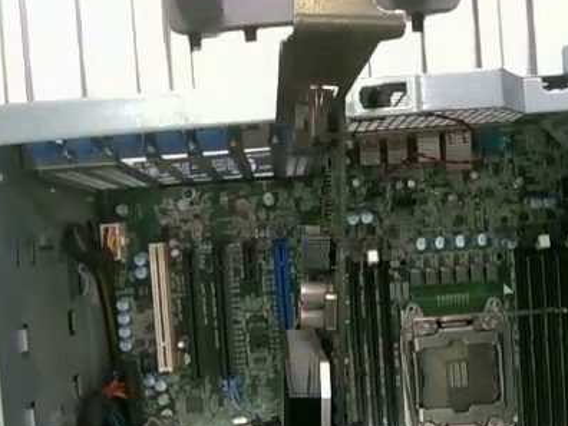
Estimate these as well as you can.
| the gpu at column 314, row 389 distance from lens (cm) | 13 |
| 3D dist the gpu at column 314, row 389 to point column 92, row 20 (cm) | 36 |
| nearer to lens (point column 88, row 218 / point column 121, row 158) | point column 121, row 158 |
